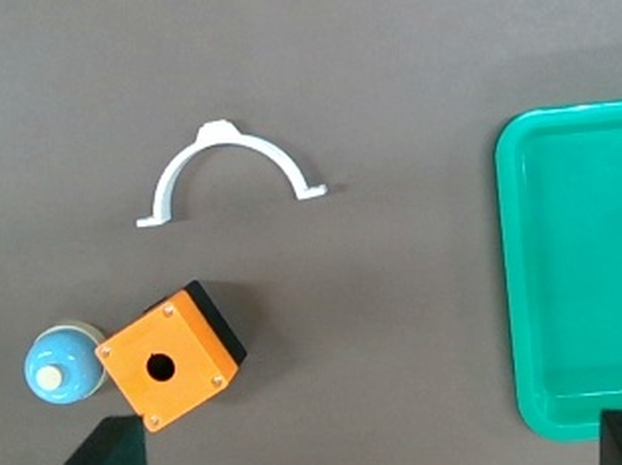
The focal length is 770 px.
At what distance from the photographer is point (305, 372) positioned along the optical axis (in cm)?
65.8

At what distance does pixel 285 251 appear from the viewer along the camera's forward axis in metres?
0.640

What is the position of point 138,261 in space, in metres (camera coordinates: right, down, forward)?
(-0.139, 0.022, 0.662)

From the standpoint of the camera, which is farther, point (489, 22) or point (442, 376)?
point (442, 376)

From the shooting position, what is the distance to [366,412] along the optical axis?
656 mm

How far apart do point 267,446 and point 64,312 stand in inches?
7.93

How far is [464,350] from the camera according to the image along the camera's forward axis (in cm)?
63.2

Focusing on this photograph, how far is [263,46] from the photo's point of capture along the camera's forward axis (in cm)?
60.8

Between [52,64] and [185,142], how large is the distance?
124 mm

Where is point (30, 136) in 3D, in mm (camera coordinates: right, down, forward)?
(-225, -80, 656)

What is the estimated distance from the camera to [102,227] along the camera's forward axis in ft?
2.170

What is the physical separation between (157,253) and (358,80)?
8.55 inches

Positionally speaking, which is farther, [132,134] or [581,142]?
[132,134]

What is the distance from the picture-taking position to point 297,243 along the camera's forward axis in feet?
2.089

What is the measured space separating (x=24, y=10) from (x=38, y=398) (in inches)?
12.67

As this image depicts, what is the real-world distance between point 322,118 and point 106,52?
181mm

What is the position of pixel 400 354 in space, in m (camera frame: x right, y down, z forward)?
(0.075, 0.099, 0.641)

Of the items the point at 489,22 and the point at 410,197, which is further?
the point at 410,197

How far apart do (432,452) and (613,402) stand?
0.154m

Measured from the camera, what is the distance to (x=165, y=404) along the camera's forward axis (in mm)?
610

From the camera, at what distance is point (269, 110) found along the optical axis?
2.027 feet
